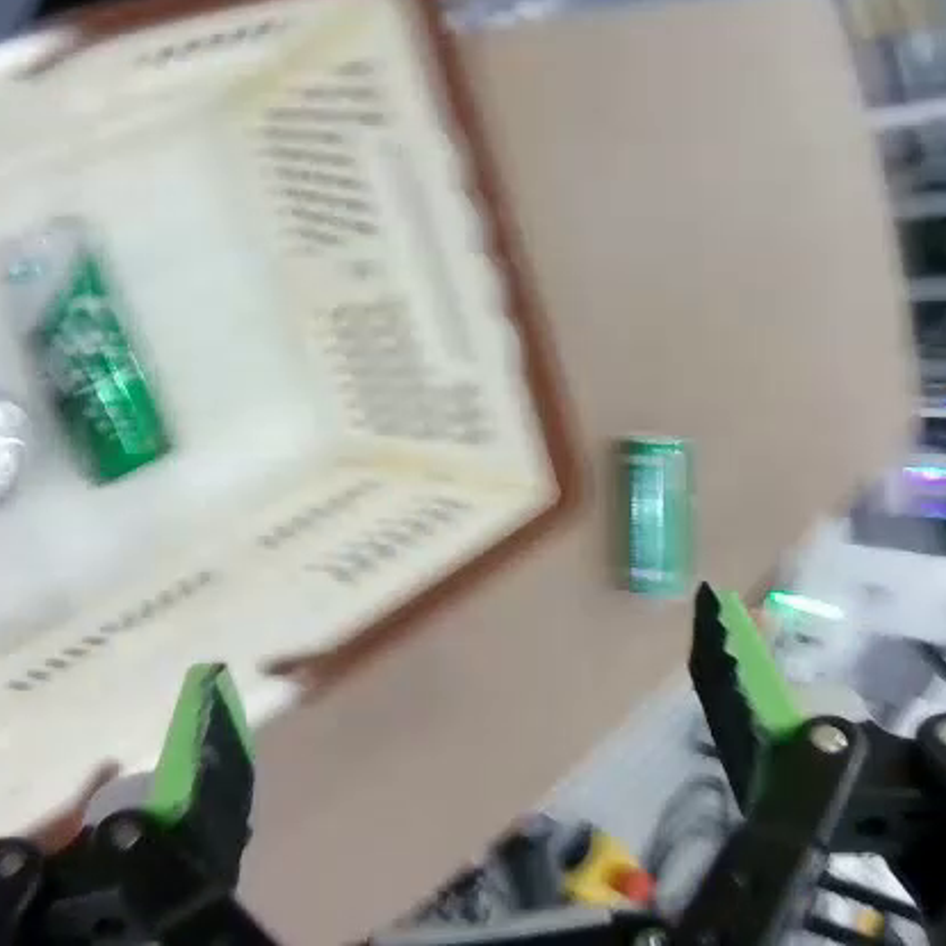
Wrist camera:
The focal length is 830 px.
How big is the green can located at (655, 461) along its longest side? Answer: 0.130 m
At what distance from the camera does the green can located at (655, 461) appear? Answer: 0.633 m
